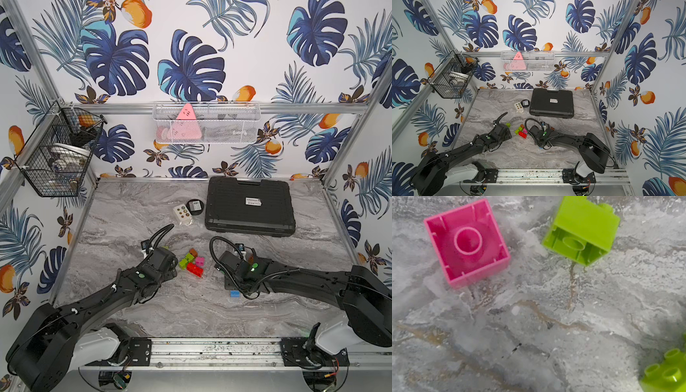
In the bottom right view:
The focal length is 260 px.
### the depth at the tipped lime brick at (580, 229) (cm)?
12.9 centimeters

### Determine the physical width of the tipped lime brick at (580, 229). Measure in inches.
1.2 inches

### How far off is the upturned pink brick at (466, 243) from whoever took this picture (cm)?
13.1 centimeters

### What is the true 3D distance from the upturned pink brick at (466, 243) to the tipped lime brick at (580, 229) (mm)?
57 millimeters

